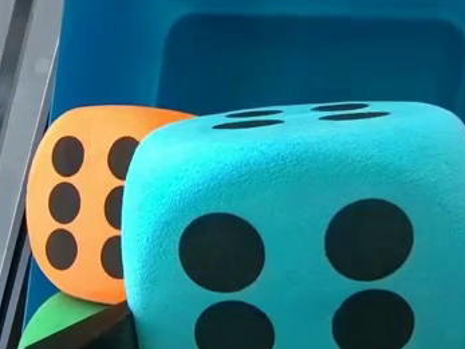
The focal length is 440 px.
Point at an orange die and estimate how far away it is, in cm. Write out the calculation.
Location: (77, 199)
Endpoints: (58, 287), (123, 106)
Size in pixels = √((123 - 58)² + (287 - 106)²) = 192 px
Physical size ≈ 7.7 cm
Depth = focal length · physical size / size in pixels = 440 · 7.7 / 192 = 17.6 cm
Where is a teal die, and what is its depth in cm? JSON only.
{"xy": [153, 325], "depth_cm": 9.3}
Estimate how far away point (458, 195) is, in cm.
8.2
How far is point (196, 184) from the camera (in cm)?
8.4
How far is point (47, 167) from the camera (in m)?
0.18
